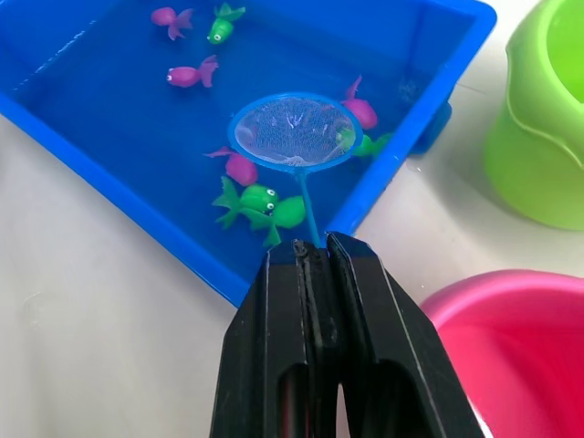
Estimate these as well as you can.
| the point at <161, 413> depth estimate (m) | 0.210 |
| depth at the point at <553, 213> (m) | 0.198 |
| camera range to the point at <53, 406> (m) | 0.218 |
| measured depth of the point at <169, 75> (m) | 0.266 |
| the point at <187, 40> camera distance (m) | 0.284 |
